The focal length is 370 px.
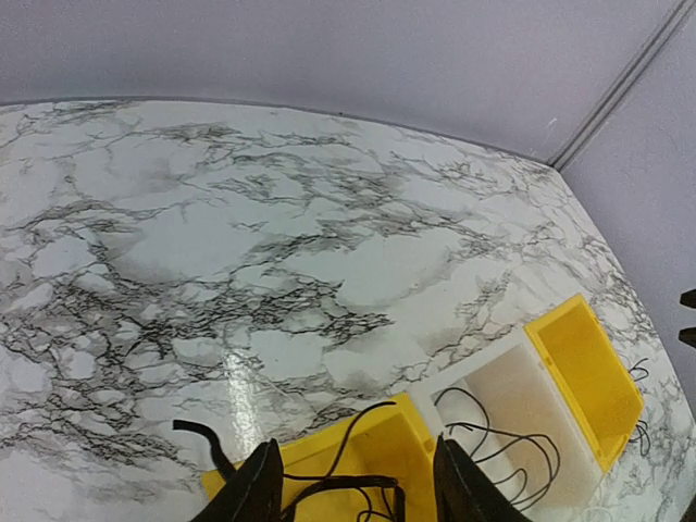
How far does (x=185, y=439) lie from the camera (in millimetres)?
206

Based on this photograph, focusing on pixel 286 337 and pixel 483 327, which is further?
pixel 483 327

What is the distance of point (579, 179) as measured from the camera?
0.721 metres

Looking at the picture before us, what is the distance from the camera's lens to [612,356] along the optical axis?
11.58 inches

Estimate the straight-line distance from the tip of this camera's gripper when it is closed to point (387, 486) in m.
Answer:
0.129

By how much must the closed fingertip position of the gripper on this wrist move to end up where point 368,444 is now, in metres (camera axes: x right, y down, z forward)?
(0.008, 0.060, 0.125)

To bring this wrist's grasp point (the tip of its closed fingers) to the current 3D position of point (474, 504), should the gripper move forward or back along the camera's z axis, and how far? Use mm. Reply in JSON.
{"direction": "back", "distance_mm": 33}

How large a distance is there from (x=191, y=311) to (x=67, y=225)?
0.478 feet

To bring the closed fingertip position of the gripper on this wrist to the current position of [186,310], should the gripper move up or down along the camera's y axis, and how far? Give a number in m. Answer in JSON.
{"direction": "up", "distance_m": 0.021}

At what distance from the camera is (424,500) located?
185 mm

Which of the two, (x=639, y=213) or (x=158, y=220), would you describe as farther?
(x=639, y=213)

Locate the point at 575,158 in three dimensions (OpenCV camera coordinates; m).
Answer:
(0.513, -0.256, 0.722)

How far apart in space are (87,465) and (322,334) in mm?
203

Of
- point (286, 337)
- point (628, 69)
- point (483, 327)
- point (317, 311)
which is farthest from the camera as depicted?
point (628, 69)

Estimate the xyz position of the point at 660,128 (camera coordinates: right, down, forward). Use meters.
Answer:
(0.612, -0.279, 0.522)

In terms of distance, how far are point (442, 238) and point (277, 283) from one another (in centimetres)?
20.4

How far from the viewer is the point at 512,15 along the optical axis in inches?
16.84

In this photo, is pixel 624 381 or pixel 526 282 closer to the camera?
pixel 624 381

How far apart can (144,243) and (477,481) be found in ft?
0.983

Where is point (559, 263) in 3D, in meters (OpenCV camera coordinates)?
(0.305, -0.007, 0.490)

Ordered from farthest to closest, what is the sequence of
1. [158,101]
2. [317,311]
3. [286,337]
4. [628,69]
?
1. [628,69]
2. [158,101]
3. [317,311]
4. [286,337]

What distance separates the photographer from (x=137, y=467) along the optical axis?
183 mm

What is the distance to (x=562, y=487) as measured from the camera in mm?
228

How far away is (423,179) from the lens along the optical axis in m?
0.473

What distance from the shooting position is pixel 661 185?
538 mm

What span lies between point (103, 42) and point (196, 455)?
461 mm

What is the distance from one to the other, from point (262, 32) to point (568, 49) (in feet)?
1.675
